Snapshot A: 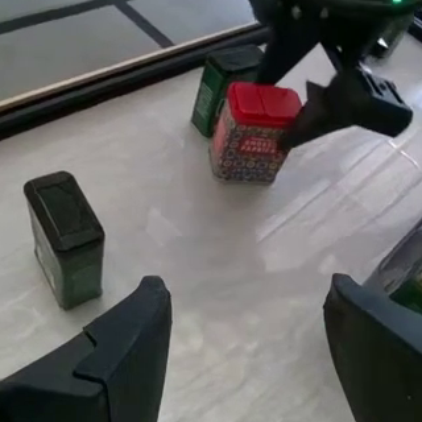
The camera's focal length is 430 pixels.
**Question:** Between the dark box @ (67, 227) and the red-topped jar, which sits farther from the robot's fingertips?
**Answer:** The red-topped jar

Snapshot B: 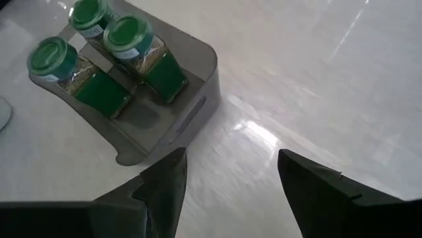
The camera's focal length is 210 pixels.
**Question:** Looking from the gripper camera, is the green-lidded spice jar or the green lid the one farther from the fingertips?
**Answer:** The green-lidded spice jar

